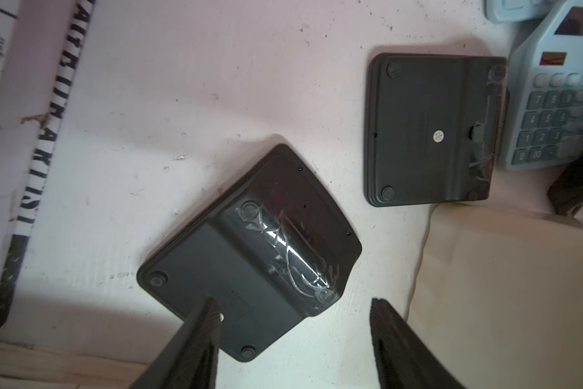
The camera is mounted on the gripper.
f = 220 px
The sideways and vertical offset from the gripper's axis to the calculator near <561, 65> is 23.6 cm to the right and 8.7 cm up.
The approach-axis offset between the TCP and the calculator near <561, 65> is 16.9 cm.
